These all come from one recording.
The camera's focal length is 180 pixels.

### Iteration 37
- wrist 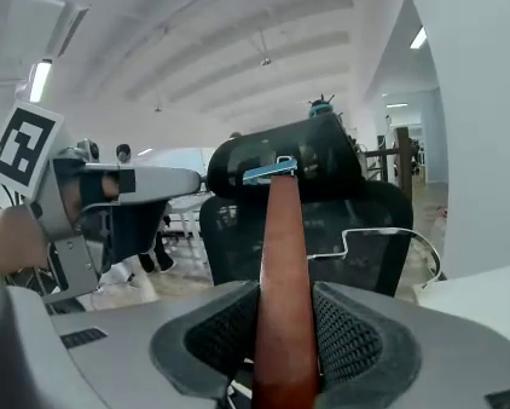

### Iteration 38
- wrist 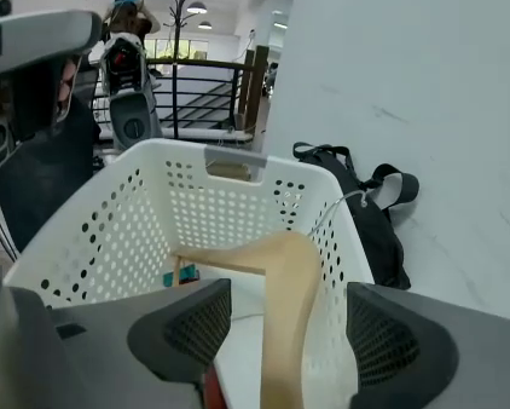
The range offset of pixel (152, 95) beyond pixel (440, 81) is 113.6 cm.
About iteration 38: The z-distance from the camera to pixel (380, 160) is 36.1 cm.
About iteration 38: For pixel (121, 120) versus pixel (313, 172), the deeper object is pixel (121, 120).
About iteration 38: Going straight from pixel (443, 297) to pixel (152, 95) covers 195.4 cm.
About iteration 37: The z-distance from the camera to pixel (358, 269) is 33.0 cm.
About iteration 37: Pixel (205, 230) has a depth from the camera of 55.4 cm.
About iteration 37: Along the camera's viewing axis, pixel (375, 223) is 31.5 cm out.
